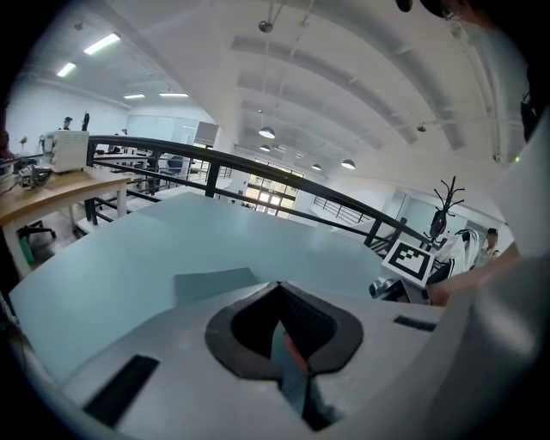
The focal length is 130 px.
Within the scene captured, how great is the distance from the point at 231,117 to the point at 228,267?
5.546 metres

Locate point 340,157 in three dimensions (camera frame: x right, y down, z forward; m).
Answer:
(3.207, -2.986, 5.655)

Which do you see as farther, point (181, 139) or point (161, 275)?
point (181, 139)

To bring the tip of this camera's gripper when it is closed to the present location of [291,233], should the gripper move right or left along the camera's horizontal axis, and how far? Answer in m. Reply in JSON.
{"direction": "right", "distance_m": 0.070}

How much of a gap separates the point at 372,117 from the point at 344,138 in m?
1.601

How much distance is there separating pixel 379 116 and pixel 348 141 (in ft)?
5.899

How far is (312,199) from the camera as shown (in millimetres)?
7305

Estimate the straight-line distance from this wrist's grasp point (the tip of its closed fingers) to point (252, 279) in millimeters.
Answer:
167

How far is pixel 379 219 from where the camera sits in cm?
99.8

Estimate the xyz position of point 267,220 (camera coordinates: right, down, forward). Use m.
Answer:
(-0.041, 0.011, 0.678)

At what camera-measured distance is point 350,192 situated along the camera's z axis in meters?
5.521

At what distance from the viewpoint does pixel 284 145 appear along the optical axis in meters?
6.190

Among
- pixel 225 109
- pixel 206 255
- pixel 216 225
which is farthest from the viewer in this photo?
pixel 225 109

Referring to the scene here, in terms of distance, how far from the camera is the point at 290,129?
15.878 feet

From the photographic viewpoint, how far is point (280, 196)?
7143 mm

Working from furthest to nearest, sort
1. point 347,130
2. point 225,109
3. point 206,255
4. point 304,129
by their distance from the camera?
point 304,129 → point 347,130 → point 225,109 → point 206,255

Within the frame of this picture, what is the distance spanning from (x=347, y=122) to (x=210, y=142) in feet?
16.908

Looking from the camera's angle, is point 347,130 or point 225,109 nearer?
point 225,109

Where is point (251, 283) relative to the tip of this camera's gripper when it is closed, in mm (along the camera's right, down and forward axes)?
(-56, 76, 130)

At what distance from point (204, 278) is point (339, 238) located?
79.8cm

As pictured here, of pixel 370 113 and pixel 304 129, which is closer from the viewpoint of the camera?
pixel 370 113

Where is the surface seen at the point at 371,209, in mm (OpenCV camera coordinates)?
(823, -78, 962)

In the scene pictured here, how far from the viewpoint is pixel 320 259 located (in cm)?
44.9

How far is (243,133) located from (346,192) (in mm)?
5801

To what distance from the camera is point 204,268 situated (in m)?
0.241

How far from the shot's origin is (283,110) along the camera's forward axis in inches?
150.00

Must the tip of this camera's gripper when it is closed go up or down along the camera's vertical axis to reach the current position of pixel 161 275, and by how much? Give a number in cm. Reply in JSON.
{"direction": "down", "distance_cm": 5.0}
